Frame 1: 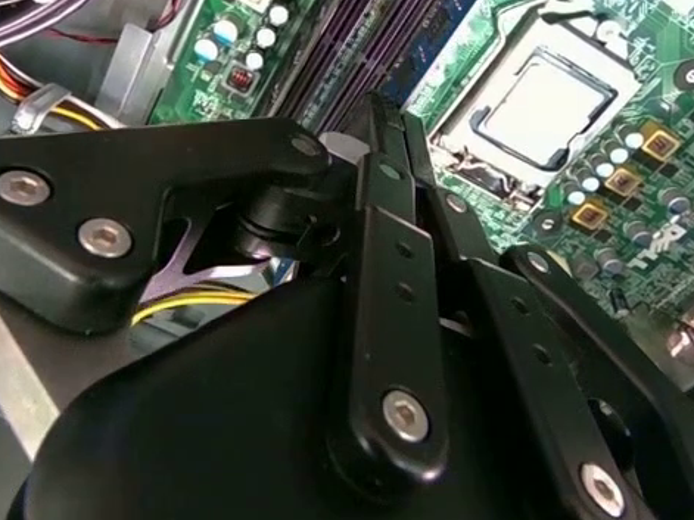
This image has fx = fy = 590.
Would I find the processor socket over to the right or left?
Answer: Right.
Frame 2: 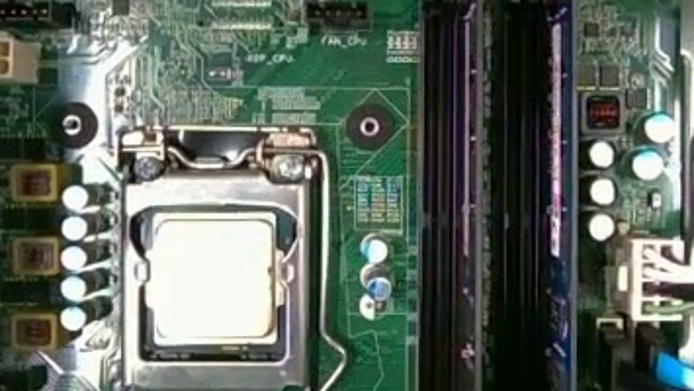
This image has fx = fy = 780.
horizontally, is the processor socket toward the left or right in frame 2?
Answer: Left.
